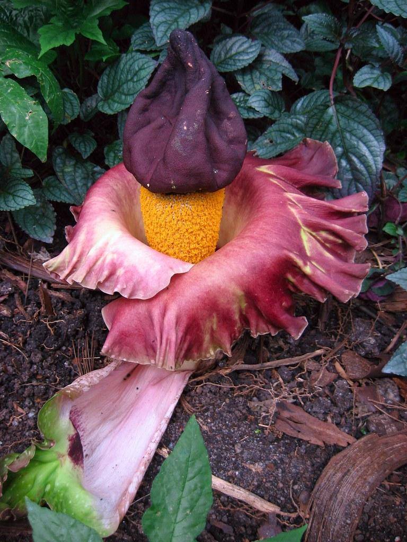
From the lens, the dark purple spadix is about 690 millimeters away.
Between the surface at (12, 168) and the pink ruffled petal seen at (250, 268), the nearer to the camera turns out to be the pink ruffled petal seen at (250, 268).
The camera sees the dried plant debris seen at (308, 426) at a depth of 800 millimeters.
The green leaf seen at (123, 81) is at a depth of 892 millimeters.
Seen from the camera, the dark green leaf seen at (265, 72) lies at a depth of 915 millimeters.
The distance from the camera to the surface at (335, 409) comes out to 819 millimeters.
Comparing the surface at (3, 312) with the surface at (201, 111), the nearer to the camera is the surface at (201, 111).
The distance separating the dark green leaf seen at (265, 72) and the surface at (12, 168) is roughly 347 millimeters.
